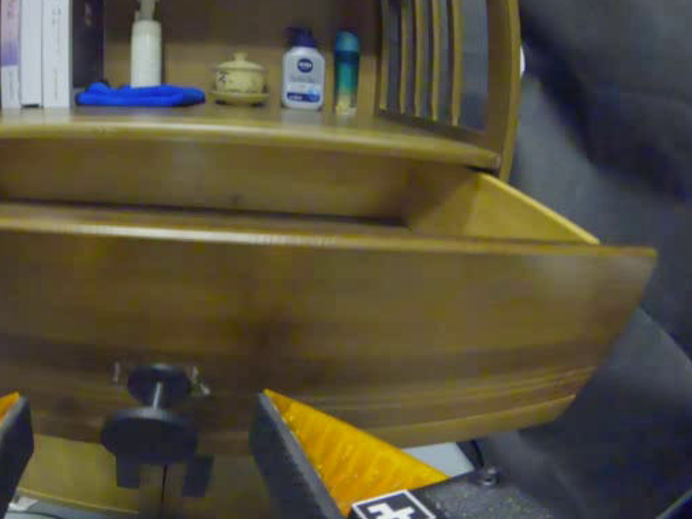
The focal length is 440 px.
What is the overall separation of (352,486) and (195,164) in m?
0.397

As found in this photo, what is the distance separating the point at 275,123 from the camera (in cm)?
36.2

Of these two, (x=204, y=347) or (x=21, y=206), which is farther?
(x=21, y=206)

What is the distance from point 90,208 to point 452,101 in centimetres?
41.0

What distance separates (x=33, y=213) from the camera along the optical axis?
359 millimetres

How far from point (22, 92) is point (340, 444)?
1.782ft

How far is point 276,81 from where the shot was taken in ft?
1.971

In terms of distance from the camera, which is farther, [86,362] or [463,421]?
[463,421]

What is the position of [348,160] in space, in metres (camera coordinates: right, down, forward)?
(0.007, -0.116, 0.456)

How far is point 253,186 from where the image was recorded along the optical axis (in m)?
0.446

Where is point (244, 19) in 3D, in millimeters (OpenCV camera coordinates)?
(-113, -401, 548)

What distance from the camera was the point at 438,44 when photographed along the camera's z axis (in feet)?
1.459

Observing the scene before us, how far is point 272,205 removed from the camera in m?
0.464

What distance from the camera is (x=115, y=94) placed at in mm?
435

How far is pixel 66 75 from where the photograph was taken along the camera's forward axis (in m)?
0.390

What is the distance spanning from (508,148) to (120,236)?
13.57 inches

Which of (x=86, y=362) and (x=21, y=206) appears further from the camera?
(x=21, y=206)
